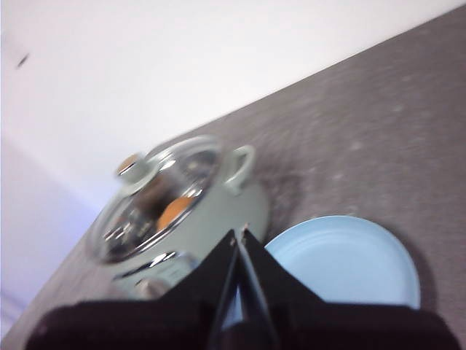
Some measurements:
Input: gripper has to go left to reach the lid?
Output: Yes
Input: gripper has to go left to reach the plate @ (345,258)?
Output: No
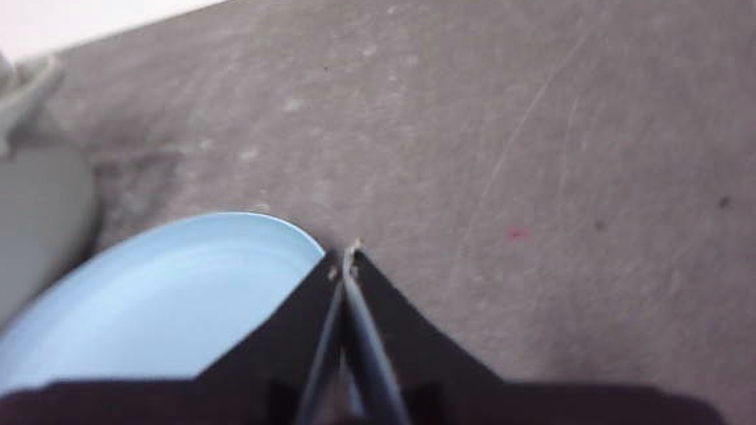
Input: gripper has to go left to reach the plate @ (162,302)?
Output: Yes
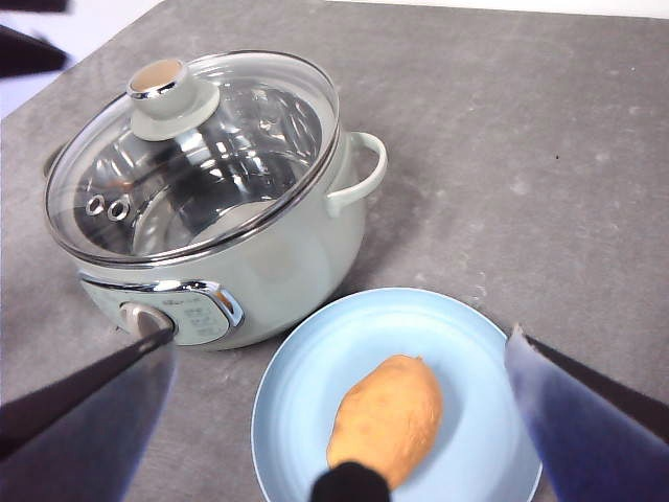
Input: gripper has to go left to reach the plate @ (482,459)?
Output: No
